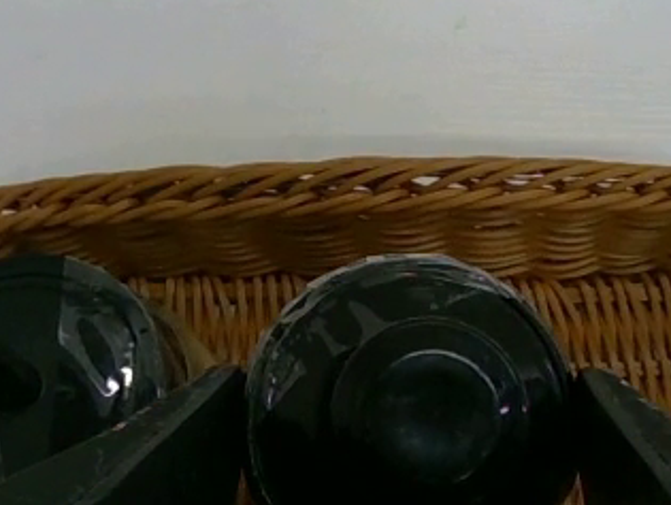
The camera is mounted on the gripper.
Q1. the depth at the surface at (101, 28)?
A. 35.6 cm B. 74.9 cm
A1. A

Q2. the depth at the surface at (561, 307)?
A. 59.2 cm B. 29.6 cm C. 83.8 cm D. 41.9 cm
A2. B

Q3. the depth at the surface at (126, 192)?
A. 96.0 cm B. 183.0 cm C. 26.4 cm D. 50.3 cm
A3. C

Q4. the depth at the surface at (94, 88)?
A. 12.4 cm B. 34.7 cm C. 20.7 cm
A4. B

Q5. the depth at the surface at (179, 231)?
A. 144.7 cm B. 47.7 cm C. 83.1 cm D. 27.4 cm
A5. D

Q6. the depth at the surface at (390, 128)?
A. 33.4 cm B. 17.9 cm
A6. A

